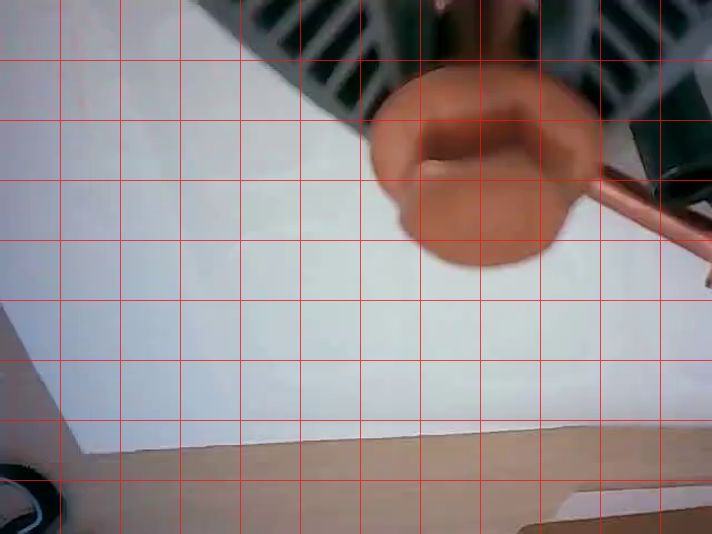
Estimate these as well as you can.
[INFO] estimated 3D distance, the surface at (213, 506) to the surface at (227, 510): 0.006 meters
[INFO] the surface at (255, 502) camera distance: 0.219 meters
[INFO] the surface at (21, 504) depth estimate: 0.199 meters
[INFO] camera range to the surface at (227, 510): 0.218 meters
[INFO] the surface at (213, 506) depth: 0.217 meters
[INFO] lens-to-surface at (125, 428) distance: 0.214 meters
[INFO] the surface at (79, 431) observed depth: 0.213 meters
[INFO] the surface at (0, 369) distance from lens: 0.210 meters
